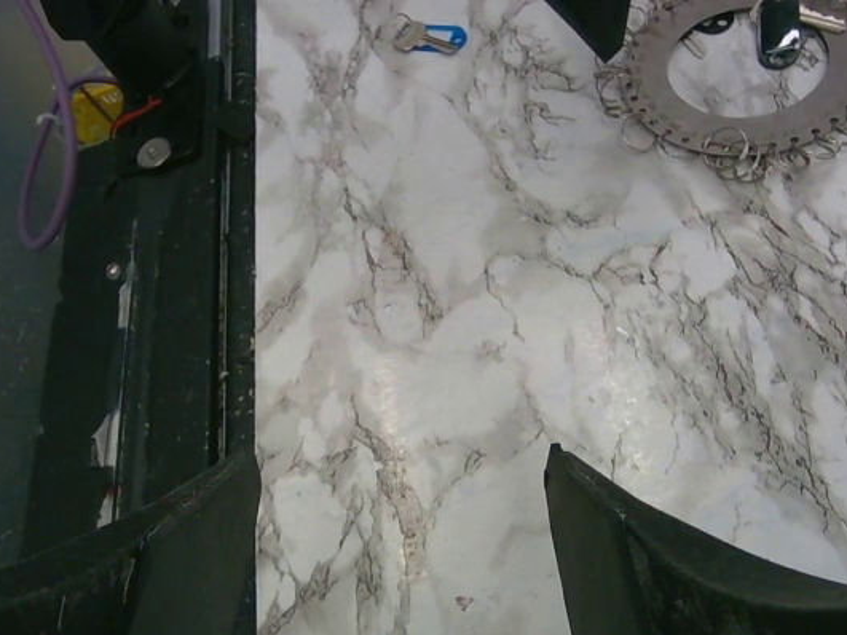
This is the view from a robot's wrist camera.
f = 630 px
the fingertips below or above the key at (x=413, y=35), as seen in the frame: Below.
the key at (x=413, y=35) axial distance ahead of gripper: 41 centimetres.
